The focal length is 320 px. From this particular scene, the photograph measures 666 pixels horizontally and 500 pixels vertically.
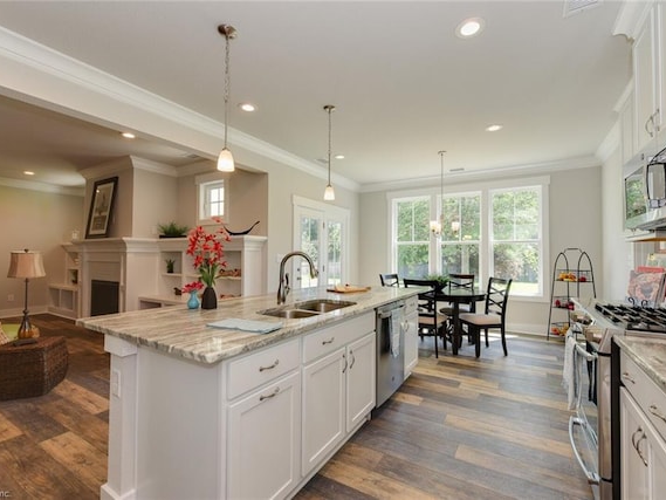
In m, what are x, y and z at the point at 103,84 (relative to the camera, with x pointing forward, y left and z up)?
(2.73, 1.89, 1.36)

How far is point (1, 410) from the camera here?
2.80 meters

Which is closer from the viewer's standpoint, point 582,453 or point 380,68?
point 582,453

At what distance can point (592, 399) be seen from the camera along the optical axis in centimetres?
171

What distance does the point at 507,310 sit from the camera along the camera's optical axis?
5407 millimetres

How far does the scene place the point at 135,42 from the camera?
2.30 meters

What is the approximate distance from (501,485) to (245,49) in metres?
3.26

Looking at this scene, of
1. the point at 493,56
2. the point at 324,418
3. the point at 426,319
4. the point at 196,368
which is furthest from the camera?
the point at 426,319

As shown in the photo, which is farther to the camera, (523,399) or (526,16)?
(523,399)

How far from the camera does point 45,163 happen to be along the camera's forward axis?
5.38 metres

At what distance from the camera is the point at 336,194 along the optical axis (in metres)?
6.08

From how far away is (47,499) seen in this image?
5.92ft

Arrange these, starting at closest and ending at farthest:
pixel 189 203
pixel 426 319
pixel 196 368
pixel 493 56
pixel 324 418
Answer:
pixel 196 368 < pixel 324 418 < pixel 493 56 < pixel 426 319 < pixel 189 203

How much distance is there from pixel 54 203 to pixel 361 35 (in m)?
8.12

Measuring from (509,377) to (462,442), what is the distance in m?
1.46

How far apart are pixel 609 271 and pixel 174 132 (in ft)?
18.5

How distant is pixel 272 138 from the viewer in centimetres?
411

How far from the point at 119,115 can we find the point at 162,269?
3.16 m

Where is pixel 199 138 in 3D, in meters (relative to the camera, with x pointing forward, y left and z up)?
(3.54, 1.43, 1.20)

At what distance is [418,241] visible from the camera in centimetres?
628

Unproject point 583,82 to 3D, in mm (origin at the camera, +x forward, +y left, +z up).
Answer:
(2662, -2125, 1416)

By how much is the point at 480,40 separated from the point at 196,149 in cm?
283

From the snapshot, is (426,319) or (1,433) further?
(426,319)
